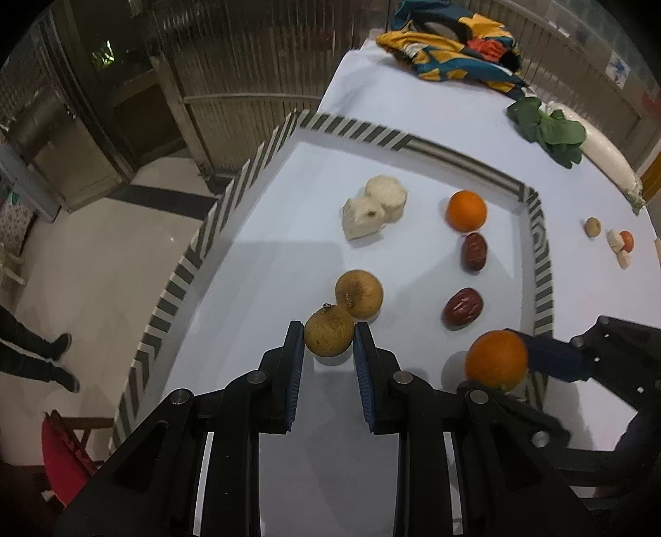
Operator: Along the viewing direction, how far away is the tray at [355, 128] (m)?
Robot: 0.186
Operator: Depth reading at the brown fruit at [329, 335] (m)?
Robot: 0.111
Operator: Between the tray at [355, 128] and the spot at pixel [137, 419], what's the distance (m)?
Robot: 0.263
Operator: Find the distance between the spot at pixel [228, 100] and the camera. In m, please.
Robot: 0.674
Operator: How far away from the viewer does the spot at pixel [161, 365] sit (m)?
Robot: 0.124
